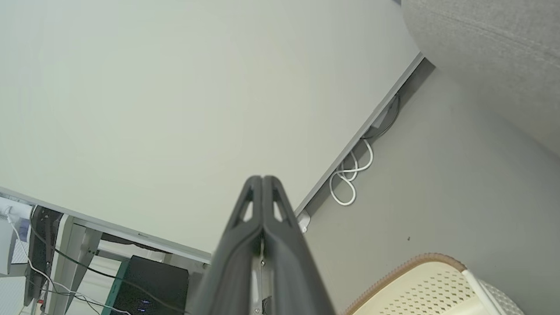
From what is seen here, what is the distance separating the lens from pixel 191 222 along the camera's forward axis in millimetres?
923

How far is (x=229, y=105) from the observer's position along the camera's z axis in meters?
0.728

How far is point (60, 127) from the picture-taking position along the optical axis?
2.285ft

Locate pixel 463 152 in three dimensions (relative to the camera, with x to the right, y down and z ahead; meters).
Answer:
(0.375, -0.011, 0.596)

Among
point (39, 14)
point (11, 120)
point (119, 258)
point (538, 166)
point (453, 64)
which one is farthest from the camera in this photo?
point (119, 258)

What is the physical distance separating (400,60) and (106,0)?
0.680m

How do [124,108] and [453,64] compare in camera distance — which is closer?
[453,64]

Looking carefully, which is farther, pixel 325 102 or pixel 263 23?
pixel 325 102

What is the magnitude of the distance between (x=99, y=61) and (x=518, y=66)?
73.7 cm

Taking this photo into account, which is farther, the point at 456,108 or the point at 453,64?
the point at 456,108

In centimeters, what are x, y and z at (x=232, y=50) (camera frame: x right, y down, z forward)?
(-11.0, -24.6, 66.1)

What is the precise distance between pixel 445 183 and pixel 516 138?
14.6 cm

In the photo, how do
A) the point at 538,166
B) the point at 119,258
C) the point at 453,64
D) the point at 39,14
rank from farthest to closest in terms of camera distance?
the point at 119,258, the point at 39,14, the point at 538,166, the point at 453,64

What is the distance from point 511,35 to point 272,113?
0.571 m

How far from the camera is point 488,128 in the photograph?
57.0cm

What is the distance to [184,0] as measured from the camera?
0.595 metres

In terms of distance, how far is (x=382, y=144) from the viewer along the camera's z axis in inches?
32.77

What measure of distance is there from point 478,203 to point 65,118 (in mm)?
937

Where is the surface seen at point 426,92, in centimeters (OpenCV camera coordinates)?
(38.0, -17.0, 76.3)

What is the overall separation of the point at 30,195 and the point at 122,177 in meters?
0.291

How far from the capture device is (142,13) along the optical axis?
594mm

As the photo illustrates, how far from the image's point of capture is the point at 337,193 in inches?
36.32

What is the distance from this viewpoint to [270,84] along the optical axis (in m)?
0.714
